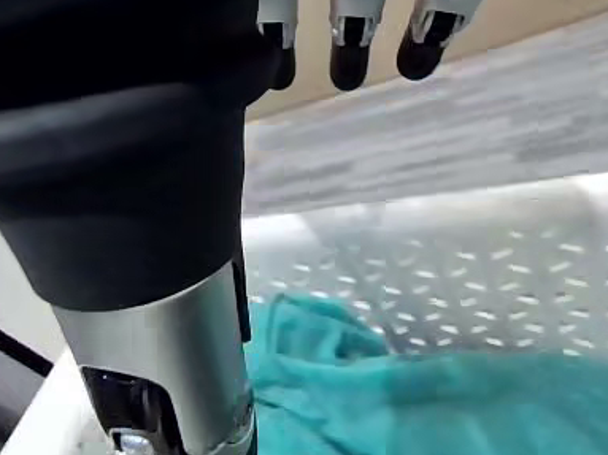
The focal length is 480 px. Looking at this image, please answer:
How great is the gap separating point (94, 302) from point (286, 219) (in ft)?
0.490

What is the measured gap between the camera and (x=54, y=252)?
5.3 centimetres

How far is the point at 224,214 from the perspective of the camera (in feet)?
0.206

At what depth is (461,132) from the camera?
1061 millimetres

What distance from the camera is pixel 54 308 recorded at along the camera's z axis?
0.061 metres

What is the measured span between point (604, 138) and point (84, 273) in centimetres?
103.3

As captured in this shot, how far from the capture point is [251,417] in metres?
0.086

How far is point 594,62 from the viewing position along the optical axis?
41.11 inches

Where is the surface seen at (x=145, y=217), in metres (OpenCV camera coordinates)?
(-0.018, -0.001, 0.054)

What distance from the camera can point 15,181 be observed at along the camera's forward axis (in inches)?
1.79

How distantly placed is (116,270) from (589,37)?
132.2cm

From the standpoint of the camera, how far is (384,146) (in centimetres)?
113.4

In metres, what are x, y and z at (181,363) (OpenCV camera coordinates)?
(-0.017, 0.019, 0.067)

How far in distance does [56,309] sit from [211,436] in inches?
1.29

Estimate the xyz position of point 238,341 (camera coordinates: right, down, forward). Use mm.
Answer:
(-10, 18, 76)

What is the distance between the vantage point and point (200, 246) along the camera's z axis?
0.061m

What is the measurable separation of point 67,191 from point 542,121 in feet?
3.564

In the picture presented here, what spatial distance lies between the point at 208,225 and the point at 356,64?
5.99 inches
